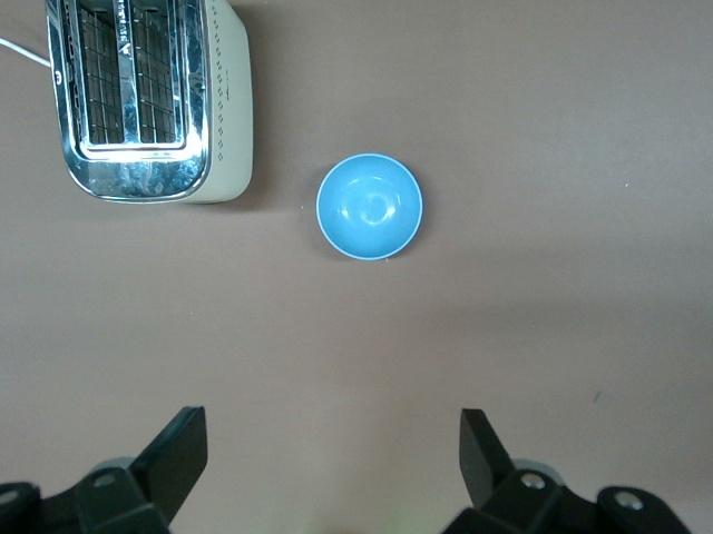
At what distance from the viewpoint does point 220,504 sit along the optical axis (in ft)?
2.198

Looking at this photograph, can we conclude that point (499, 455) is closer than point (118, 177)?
Yes

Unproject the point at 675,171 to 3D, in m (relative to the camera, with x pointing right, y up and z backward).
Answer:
(0.424, 0.135, -0.575)

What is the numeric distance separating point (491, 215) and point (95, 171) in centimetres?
47.6

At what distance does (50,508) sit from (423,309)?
0.539m

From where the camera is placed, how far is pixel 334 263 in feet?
2.004

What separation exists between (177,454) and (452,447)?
1.925 ft

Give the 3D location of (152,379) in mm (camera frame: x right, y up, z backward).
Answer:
(-311, -162, -643)

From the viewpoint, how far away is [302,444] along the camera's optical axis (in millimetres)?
650

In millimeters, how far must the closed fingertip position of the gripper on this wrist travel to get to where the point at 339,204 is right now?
444

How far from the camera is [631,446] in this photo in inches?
24.93

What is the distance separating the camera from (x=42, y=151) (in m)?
0.598

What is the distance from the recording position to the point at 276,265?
0.613 metres

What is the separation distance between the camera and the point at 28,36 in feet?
1.883

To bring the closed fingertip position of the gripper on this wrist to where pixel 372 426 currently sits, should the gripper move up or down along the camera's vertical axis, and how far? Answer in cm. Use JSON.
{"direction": "down", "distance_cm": 16.9}

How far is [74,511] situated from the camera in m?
0.098

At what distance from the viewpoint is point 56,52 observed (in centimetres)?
42.0

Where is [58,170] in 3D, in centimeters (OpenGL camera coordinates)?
(-42.4, 14.2, -60.1)

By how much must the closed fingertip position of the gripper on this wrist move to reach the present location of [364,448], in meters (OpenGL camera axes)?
(0.018, -0.204, -0.483)

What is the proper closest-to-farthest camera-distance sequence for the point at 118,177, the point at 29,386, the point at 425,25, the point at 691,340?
the point at 118,177, the point at 425,25, the point at 691,340, the point at 29,386

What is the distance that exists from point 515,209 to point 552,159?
0.267 feet

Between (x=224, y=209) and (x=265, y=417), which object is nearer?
(x=224, y=209)

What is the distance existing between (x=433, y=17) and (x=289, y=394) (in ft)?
1.829

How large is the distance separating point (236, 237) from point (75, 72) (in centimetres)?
26.1

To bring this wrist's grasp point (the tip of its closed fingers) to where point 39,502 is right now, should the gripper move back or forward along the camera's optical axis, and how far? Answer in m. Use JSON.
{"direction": "back", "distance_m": 0.062}

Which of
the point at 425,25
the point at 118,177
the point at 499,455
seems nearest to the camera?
the point at 499,455

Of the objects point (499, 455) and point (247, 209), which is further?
point (247, 209)
